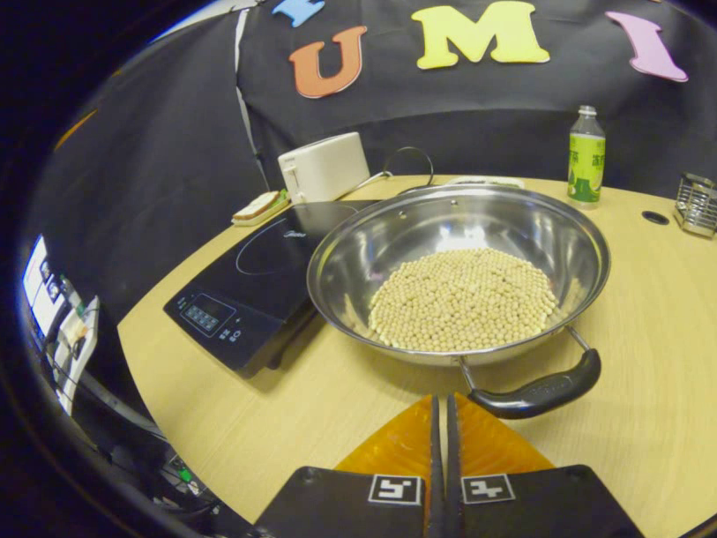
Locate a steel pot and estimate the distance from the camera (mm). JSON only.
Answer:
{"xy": [459, 229], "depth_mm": 319}

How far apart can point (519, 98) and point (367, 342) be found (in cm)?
75.0

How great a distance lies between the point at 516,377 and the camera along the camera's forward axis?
0.17 meters

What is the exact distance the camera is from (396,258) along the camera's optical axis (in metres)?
0.32

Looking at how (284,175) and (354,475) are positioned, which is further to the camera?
(284,175)

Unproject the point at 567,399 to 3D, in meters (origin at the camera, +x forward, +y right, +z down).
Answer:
(0.096, 0.097, 0.073)

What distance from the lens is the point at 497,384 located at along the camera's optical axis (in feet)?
0.57

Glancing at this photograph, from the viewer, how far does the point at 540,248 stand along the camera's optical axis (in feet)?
0.82

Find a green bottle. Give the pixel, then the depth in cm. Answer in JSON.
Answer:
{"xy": [586, 154], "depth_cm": 30.8}

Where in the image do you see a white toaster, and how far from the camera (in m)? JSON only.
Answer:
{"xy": [324, 166], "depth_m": 0.591}

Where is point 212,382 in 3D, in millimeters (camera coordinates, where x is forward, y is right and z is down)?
(264, -174, 132)

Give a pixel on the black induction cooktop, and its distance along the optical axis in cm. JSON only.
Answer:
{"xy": [251, 291], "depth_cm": 30.4}

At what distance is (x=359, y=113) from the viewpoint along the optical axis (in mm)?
773

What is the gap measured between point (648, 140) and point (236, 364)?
907 mm

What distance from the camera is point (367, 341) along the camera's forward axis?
0.16 metres

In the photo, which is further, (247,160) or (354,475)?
(247,160)

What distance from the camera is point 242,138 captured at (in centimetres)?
84.7

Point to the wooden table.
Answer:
(683, 353)

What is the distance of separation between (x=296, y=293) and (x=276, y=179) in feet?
3.08

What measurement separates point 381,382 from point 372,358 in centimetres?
2.9

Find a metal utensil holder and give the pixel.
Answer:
(701,203)

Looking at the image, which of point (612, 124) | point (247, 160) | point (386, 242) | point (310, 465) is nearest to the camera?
point (310, 465)

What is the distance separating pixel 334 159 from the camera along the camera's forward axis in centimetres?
61.4
